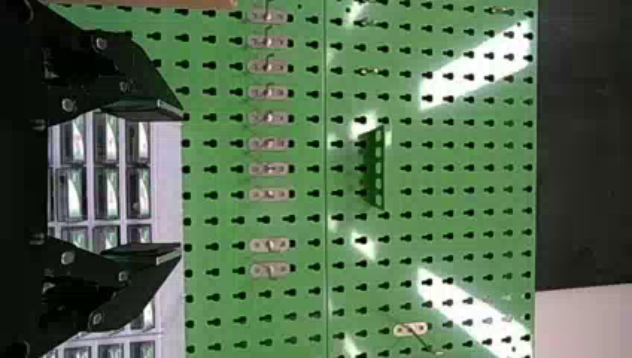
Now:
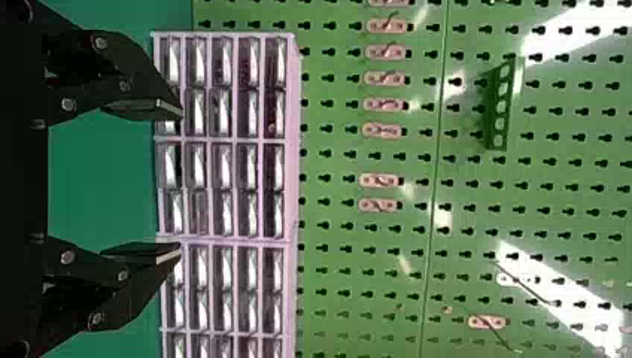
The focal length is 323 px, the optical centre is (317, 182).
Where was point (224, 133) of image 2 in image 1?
[75, 217]
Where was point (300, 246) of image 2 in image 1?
[188, 324]
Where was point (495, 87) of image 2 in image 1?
[373, 149]
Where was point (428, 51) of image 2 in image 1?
[309, 116]
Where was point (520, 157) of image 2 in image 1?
[402, 211]
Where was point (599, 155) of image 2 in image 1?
[467, 206]
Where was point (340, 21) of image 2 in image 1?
[220, 87]
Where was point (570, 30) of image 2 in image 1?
[430, 98]
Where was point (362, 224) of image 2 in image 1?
[256, 291]
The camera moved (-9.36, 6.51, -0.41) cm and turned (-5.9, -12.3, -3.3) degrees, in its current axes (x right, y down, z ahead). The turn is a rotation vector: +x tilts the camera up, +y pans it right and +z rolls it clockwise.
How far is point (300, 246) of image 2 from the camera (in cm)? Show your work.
Match in image 1: (188, 324)
Lens distortion: small
Corrected for the turn = (188, 324) rotated by (5.9, 12.3, 3.3) degrees = (260, 274)
Shift in x = 260 - 300 = -40 px
Pixels from centre = 260 - 317 = -57 px
Depth = (focal length * move right - pixels from centre * move ahead) / shift = (323 * (-9.36) - (-57) * (-0.41)) / (-40) = (-3023.28 - 23.37) / (-40) = -3046.65 / (-40) = 76.2 cm
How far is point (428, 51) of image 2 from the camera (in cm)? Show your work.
Match in image 1: (309, 116)
Lens distortion: small
Corrected for the turn = (309, 116) rotated by (5.9, 12.3, 3.3) degrees = (385, 80)
Shift in x = 385 - 428 = -43 px
Pixels from centre = 385 - 317 = 68 px
Depth = (focal length * move right - pixels from centre * move ahead) / shift = (323 * (-9.36) - 68 * (-0.41)) / (-43) = (-3023.28 - (-27.88)) / (-43) = -2995.4 / (-43) = 69.7 cm
